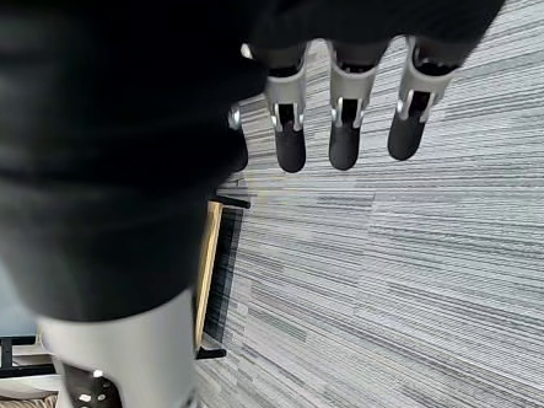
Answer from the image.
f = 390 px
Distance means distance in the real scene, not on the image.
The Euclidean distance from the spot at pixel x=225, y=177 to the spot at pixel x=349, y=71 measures 70 millimeters.
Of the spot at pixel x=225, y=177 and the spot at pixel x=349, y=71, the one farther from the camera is the spot at pixel x=349, y=71.
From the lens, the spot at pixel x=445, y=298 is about 662 millimeters away.
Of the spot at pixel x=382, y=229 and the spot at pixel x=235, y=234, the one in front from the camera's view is the spot at pixel x=382, y=229.
